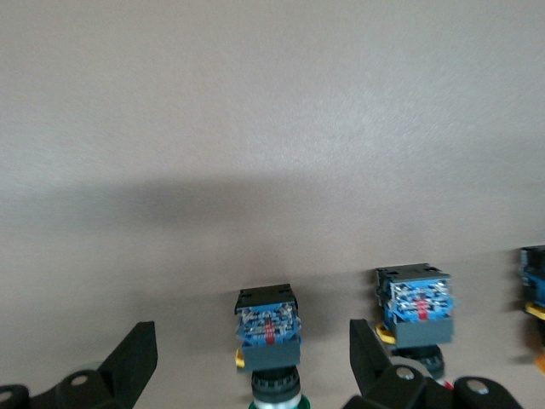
- Estimate how far pixel [181, 95] lies from pixel [12, 286] in the physical scene. Answer in centimeters. A rough figure will do. Answer in a sentence.
- It comes to 16 cm.
- Given 30 cm, is pixel [268, 118] nearer the camera than that? (Y/N)
- Y
- Can you estimate how far pixel [134, 18] is from pixel [438, 148], in centimeters? A rough figure will do. Tell me briefly.
- Looks like 19 cm.
- Estimate depth: pixel [181, 95]. Answer in centimeters. A rough figure will do. Tell me briefly.
- Estimated at 19 cm.
- How far away does pixel [134, 18] sit from the point where this was shot, in centimeters? A rough figure will do. Tell me briefly.
- About 19 cm from the camera.
- Checking: how far is pixel [438, 148] from my camera right now, in centimeters? A rough figure will do. Tell me briefly.
- 19 cm from the camera.
- Find the distance between pixel [230, 170] and pixel [492, 201]. Answer in centimeters. A rough figure will do. Tell me briefly.
- 16 cm or so.
- What distance is pixel [492, 201] from the camera at, in centimeters? A rough figure will do. Tell me briefly.
- Around 20 cm.
